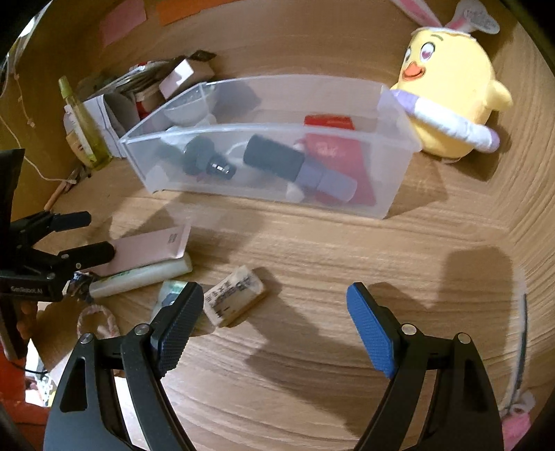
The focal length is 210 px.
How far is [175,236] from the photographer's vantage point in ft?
0.48

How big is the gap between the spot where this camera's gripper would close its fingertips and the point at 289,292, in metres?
0.01

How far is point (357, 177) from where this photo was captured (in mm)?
136

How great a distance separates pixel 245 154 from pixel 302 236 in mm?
75

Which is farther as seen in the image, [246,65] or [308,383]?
[246,65]

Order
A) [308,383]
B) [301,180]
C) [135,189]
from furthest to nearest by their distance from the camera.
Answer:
[135,189] > [301,180] > [308,383]

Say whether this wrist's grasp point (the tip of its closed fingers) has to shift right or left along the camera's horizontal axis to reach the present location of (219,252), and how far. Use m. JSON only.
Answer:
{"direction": "left", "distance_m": 0.043}

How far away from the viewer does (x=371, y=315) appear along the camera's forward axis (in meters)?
0.08

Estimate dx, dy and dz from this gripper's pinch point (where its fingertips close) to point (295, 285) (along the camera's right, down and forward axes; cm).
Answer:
(1.3, 0.1, 0.8)

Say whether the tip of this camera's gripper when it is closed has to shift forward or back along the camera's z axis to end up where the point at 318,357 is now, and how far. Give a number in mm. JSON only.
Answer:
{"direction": "back", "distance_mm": 22}

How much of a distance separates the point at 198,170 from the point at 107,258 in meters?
0.11

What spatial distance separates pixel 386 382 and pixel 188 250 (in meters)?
0.17

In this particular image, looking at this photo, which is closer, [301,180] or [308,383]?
[308,383]

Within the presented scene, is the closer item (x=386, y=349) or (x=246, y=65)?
(x=386, y=349)

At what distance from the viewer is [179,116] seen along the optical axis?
23.1cm

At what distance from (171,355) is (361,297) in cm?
8.9

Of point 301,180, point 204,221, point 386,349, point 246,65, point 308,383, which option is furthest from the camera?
point 246,65

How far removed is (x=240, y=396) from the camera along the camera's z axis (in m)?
0.10

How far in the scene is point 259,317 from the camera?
12.7 cm

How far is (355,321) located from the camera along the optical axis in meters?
0.10

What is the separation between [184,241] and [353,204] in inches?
5.10

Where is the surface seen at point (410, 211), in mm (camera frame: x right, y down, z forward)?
(122, -16, 162)

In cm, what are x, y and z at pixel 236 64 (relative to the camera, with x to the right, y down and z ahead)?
(-6.5, -28.6, 28.5)

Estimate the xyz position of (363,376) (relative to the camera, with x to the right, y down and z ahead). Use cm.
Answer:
(5.2, 8.5, 9.5)

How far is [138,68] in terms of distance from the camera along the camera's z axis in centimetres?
21.4

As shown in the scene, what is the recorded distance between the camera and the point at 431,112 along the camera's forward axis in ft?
0.44

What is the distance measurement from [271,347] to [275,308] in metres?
0.03
